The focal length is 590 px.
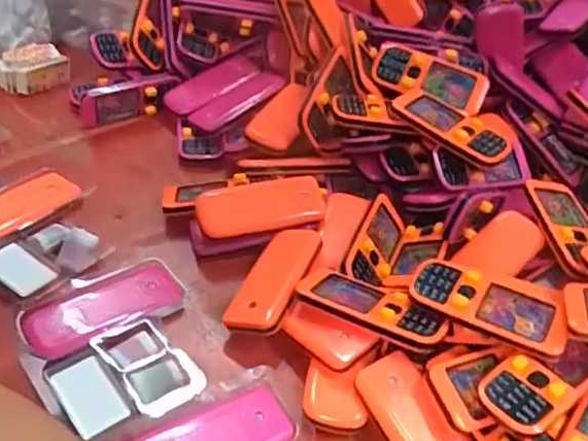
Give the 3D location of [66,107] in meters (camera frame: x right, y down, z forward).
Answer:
(-0.232, -0.115, 0.608)

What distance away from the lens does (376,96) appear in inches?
20.49

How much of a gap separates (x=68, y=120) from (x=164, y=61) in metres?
0.112

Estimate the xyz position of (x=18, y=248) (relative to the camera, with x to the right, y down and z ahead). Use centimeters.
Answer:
(-20.9, 2.1, 45.3)

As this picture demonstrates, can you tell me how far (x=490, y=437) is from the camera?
1.171ft

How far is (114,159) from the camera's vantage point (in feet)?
1.827

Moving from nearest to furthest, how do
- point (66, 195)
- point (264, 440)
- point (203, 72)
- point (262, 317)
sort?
point (264, 440) < point (262, 317) < point (66, 195) < point (203, 72)

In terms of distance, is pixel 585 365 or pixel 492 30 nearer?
pixel 585 365

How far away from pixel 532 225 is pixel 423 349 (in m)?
0.150

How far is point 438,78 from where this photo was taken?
52.7 cm

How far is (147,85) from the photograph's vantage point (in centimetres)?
58.6

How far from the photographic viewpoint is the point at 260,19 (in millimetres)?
592

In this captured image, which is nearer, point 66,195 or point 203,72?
point 66,195

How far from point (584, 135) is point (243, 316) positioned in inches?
13.62

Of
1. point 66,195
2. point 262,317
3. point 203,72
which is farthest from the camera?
point 203,72

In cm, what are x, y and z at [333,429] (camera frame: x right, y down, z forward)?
(2.5, 13.2, 37.2)

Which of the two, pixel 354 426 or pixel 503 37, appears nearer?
pixel 354 426

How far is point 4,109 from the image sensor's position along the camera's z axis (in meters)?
0.614

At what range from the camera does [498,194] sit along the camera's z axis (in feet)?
1.635

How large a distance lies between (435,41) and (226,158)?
226mm

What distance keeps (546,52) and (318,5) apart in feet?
0.824

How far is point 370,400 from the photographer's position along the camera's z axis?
375 millimetres

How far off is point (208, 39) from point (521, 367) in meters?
0.449
